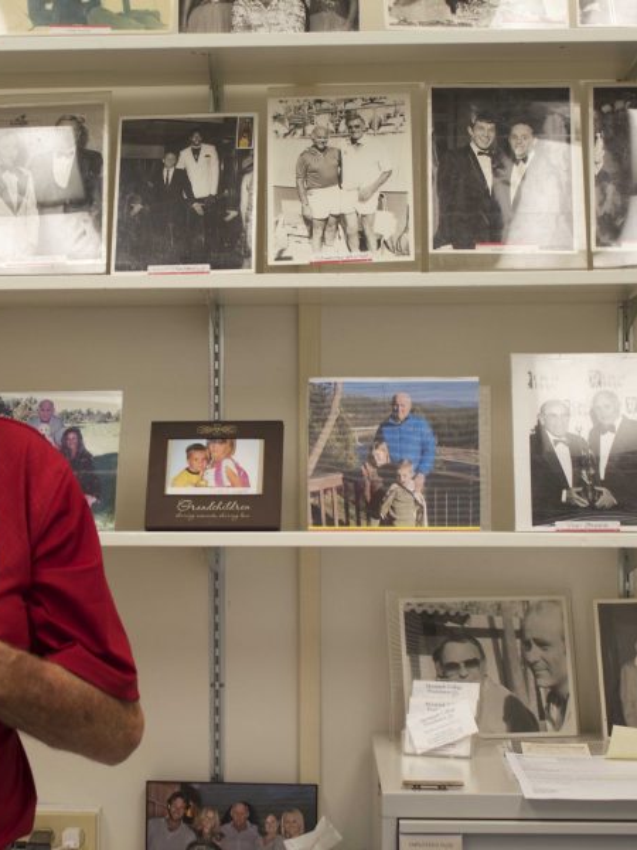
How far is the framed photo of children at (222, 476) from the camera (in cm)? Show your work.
Edge pixels: (146, 477), (282, 477)
Actual size ~ 25.2 cm
Size in pixels = 282 - 146 = 136 px
Focal length ~ 1180 px
Distance = focal length * actual size / size in pixels = 1180 * 25.2 / 136 = 218.6 cm
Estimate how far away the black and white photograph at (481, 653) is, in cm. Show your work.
Edge pixels: (399, 666), (572, 666)
Actual size ~ 33.2 cm
Size in pixels = 572 - 399 = 173 px
Distance = focal length * actual size / size in pixels = 1180 * 33.2 / 173 = 226.5 cm
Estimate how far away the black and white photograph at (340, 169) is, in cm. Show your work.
Edge pixels: (338, 95), (338, 264)
Actual size ~ 31.6 cm
Size in pixels = 264 - 95 = 169 px
Distance = focal length * actual size / size in pixels = 1180 * 31.6 / 169 = 220.6 cm
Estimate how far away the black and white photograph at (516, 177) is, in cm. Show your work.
Edge pixels: (505, 86), (505, 267)
Actual size ~ 33.2 cm
Size in pixels = 267 - 86 = 181 px
Distance = focal length * actual size / size in pixels = 1180 * 33.2 / 181 = 216.4 cm
